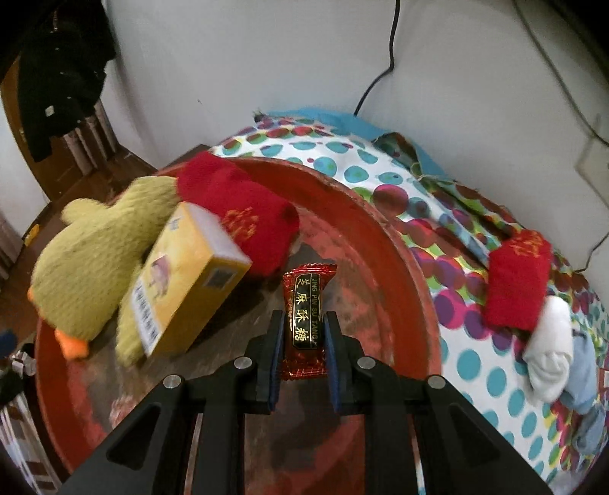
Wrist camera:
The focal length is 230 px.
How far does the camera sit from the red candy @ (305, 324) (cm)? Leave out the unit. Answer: 11
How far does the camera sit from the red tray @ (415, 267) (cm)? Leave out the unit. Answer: 13
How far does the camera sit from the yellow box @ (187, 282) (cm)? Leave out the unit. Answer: 11
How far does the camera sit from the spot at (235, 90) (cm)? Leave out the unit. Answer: 37
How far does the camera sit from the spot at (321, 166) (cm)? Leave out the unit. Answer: 21
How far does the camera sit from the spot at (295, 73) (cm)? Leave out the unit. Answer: 28
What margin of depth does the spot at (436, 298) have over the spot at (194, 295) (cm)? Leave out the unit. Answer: 5
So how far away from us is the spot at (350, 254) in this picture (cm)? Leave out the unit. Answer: 18
